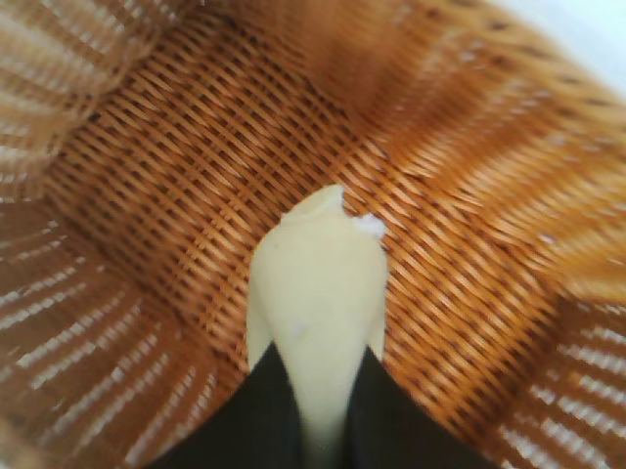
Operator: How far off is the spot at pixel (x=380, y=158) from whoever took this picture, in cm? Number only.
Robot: 20
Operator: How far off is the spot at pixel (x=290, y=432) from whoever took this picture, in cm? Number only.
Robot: 7
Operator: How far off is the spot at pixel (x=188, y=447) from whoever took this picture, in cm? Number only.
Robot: 7
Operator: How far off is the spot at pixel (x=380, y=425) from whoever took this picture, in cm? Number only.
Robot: 7
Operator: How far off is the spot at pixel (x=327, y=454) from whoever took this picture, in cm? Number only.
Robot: 9
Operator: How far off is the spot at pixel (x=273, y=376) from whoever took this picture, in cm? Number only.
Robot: 9
